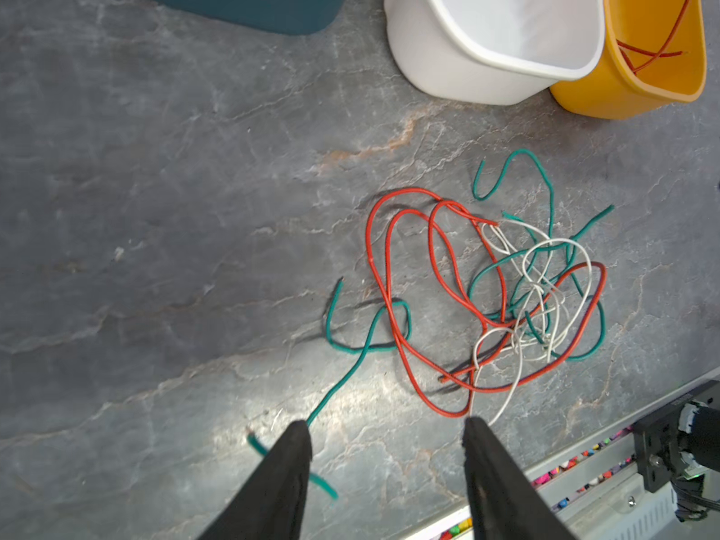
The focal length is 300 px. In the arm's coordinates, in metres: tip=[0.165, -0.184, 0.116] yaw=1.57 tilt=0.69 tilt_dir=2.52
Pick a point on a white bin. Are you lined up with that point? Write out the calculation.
White bin: pixel (481, 51)
Spot straight below the gripper: (303, 366)
Gap right in the image ≈ 0.083 m
Gap up in the image ≈ 0.170 m
Image right, in the arm's axes = (cos(yaw), sin(yaw)) = (cos(1.57), sin(1.57)) = (0.001, 1.000)
Image up, in the arm's axes = (-sin(yaw), cos(yaw)) = (-1.000, 0.001)
Move = gap right · image right + gap up · image up = 0.083 · (0.001, 1.000) + 0.170 · (-1.000, 0.001) = (-0.170, 0.083) m
Goal = tip + move = (0.165, -0.184) + (-0.170, 0.083) = (-0.005, -0.101) m
Distance to move = √((-0.170)² + 0.083²) = 0.189 m
Lined up (within 0.02 m)? 0.189 ≥ 0.02, so no
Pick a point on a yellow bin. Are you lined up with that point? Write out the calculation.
Yellow bin: pixel (614, 92)
Spot straight below the gripper: (303, 366)
Gap right in the image ≈ 0.248 m
Gap up in the image ≈ 0.200 m
Image right, in the arm's axes = (cos(yaw), sin(yaw)) = (cos(1.57), sin(1.57)) = (0.001, 1.000)
Image up, in the arm's axes = (-sin(yaw), cos(yaw)) = (-1.000, 0.001)
Move = gap right · image right + gap up · image up = 0.248 · (0.001, 1.000) + 0.200 · (-1.000, 0.001) = (-0.200, 0.248) m
Goal = tip + move = (0.165, -0.184) + (-0.200, 0.248) = (-0.035, 0.064) m
Distance to move = √((-0.200)² + 0.248²) = 0.319 m
Lined up (within 0.02 m)? 0.319 ≥ 0.02, so no
